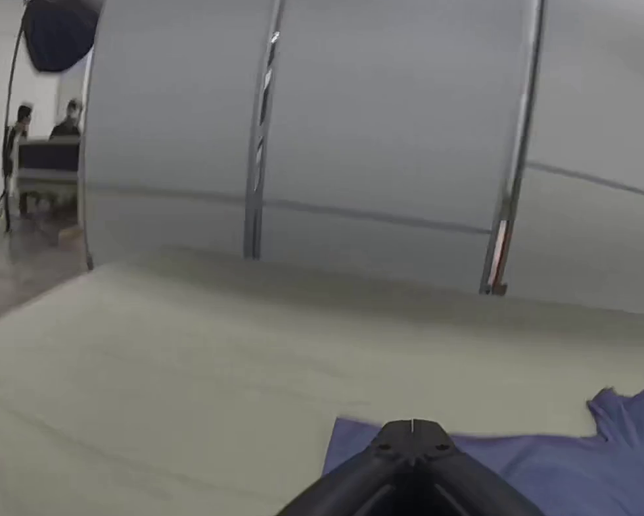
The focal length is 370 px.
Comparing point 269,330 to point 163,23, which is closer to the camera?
point 269,330

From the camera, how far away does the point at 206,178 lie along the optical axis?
154.5 centimetres

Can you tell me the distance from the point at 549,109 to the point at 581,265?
687 millimetres

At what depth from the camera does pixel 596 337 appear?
781 mm

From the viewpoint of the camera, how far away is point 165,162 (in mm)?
1564

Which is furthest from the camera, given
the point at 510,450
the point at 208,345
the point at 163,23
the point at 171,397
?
the point at 163,23

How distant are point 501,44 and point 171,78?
138.0 cm

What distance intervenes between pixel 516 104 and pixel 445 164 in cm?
37.7

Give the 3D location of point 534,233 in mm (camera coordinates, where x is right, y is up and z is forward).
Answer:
(852, 102, 1336)

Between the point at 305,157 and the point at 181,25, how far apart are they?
0.849 metres

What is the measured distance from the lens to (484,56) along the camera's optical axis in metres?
1.213

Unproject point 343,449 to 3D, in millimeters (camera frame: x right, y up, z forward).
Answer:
(18, -251, 454)

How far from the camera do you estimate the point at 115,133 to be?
1.578 meters

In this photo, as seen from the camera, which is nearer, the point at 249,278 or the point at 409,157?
the point at 249,278

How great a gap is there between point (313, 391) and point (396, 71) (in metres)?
1.212

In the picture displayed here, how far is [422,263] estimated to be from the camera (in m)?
1.474

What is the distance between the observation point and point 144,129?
1546mm

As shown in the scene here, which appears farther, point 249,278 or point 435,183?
point 435,183

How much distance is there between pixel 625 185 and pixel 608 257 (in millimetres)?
337

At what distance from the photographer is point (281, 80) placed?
4.570ft

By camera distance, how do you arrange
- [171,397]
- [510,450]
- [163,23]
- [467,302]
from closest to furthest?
[510,450] → [171,397] → [467,302] → [163,23]

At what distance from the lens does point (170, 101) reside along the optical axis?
4.886ft

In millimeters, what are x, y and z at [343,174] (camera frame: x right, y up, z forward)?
(77, 325, 1444)
